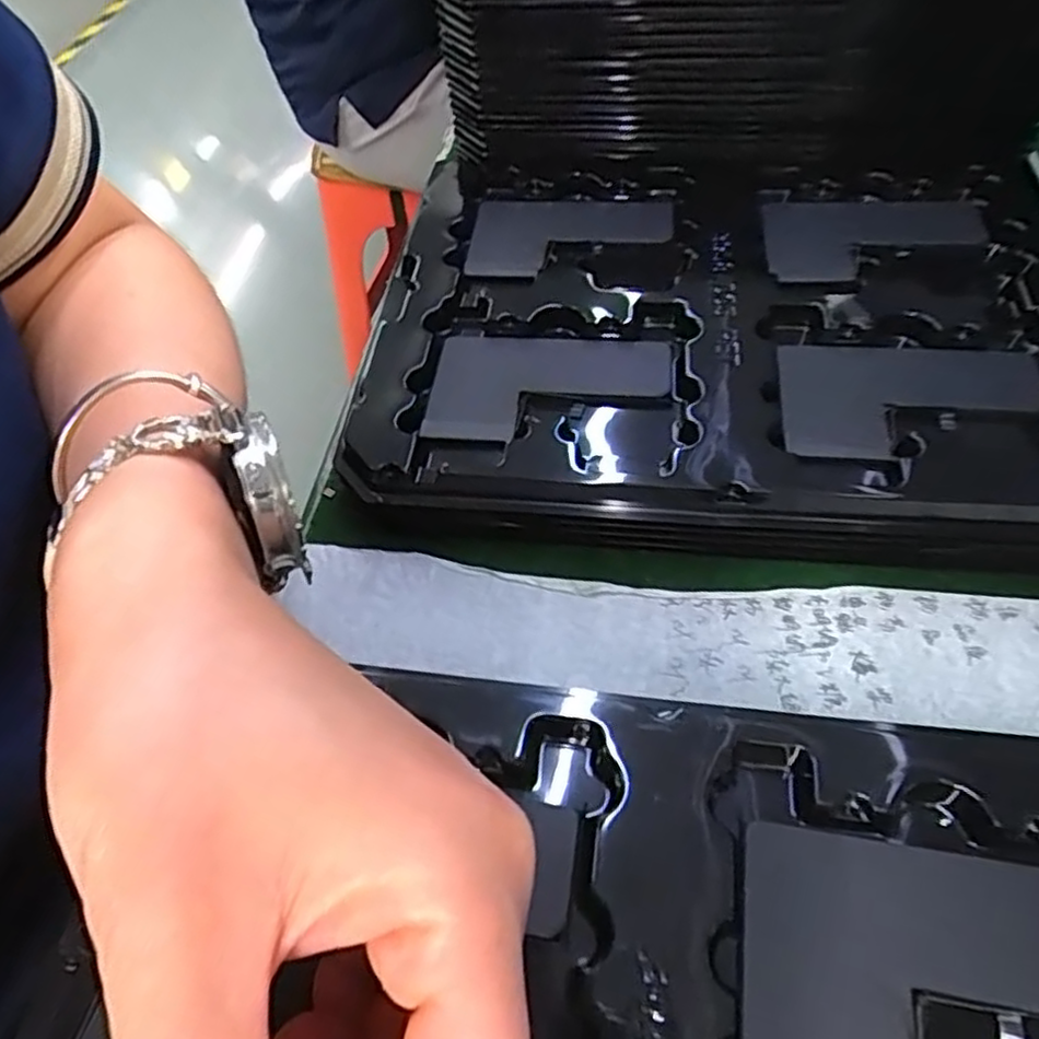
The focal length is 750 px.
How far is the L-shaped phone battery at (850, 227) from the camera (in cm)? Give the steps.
Endpoints: (764, 244), (987, 240)
Actual size ≈ 10.1 cm
Size in the image = √((987 - 764)² + (244 - 240)²) = 223 px
Distance = focal length × actual size / size in the image = 750 × 10.1 / 223 = 34.0 cm
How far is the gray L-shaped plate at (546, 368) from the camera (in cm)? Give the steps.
Endpoints: (430, 390), (671, 394)
Actual size ≈ 9.7 cm
Size in the image = √((671 - 430)² + (394 - 390)²) = 241 px
Distance = focal length × actual size / size in the image = 750 × 9.7 / 241 = 30.2 cm
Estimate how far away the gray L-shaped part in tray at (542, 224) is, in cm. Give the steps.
Endpoints: (470, 238), (671, 238)
Actual size ≈ 9.7 cm
Size in the image = 671 - 470 = 201 px
Distance = focal length × actual size / size in the image = 750 × 9.7 / 201 = 36.2 cm
